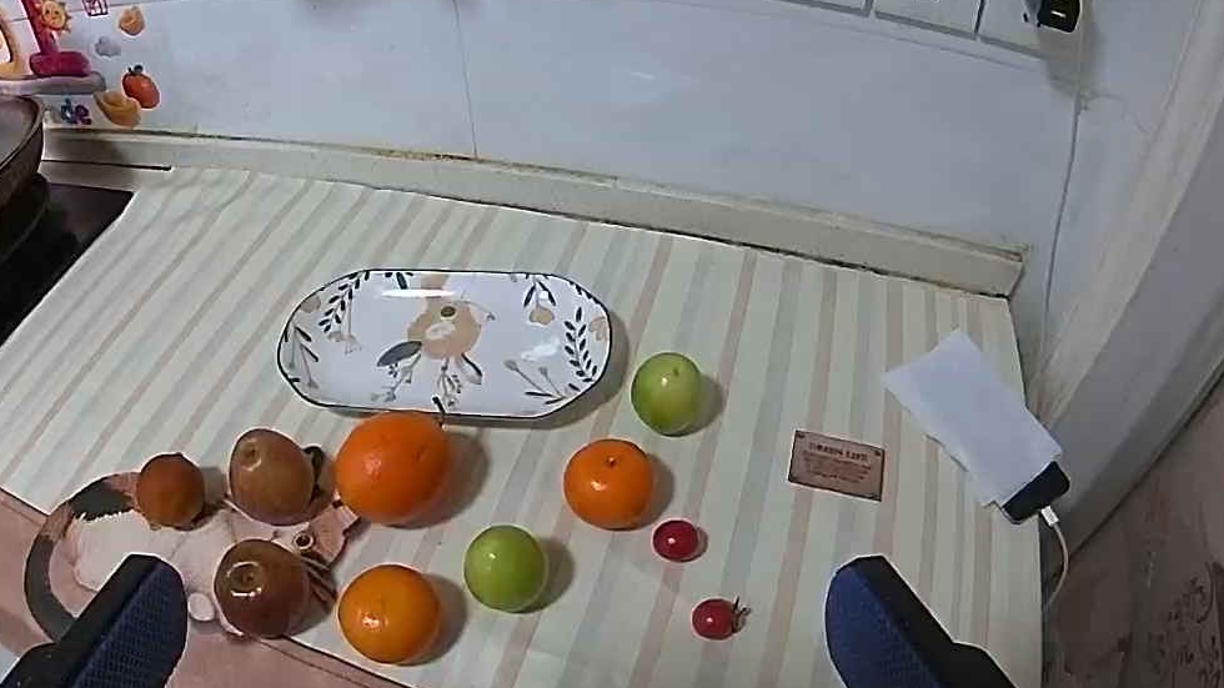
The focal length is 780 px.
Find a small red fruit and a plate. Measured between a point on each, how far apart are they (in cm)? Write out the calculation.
Small red fruit: pixel (715, 617), depth ≈ 45.6 cm
Plate: pixel (382, 341), depth ≈ 66.0 cm
Offset across the image ≈ 29.6 cm
Depth offset = 66.0 − 45.6 = 20.4 cm
Straight-line distance = √(offset across the image² + depth offset²) = √(29.6² + 20.4²) = 35.9 cm
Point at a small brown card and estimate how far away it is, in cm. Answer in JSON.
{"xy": [833, 465], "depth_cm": 54.2}
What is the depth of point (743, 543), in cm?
50.6
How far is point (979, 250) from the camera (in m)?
0.62
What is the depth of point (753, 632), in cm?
46.1
